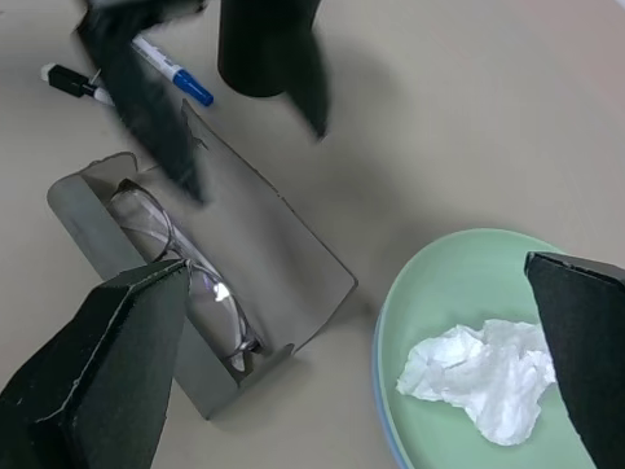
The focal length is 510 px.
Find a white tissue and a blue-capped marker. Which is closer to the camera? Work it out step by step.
White tissue: at (492, 372), depth ≈ 28.0 cm
Blue-capped marker: at (181, 78), depth ≈ 35.3 cm
Compare the depths: 28.0 < 35.3
Closer: white tissue
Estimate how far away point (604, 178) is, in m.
0.42
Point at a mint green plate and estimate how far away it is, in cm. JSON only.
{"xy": [463, 279], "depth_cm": 31.5}
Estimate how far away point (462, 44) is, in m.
0.47
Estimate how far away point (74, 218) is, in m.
0.27
